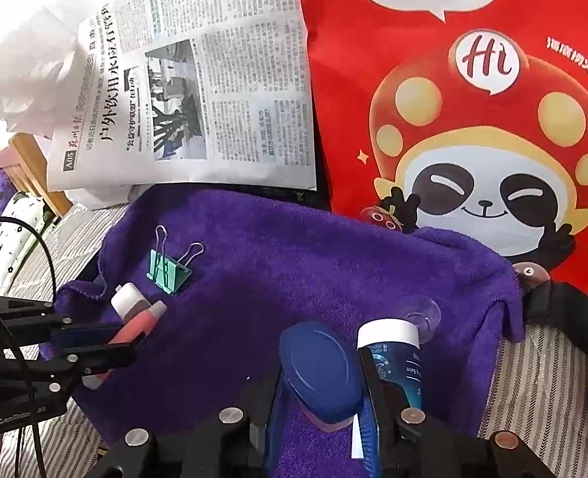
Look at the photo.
(1) From the camera's point of view, how much farther is the spot at pixel (260, 323) than the blue oval case located at (320, 373)?
Solution: 4.7 in
(2) Can you tell how far the spot at pixel (569, 234) is from the camera?
Solution: 5.4 in
(3) Distance of the blue oval case located at (320, 373) relative to the spot at pixel (569, 234)?
Solution: 7.0 in
